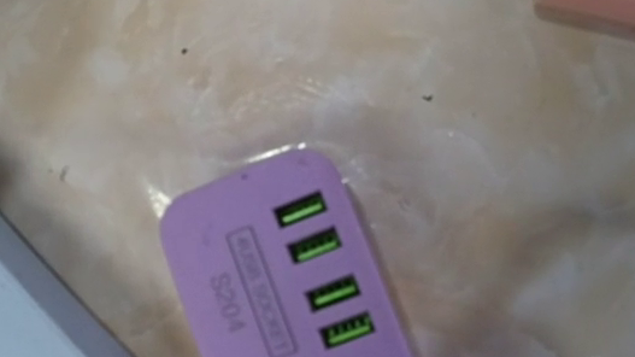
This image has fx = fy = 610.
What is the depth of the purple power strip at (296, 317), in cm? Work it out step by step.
True size ~ 4.8 cm
Endpoints: (203, 353), (384, 284)
Apparent size = sqrt((384 - 203)**2 + (353 - 284)**2) = 194 px
Distance = focal length * true size / apparent size = 610 * 4.8 / 194 = 15.1 cm
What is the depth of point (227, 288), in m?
0.15
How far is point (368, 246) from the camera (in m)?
0.14
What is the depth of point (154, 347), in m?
0.18
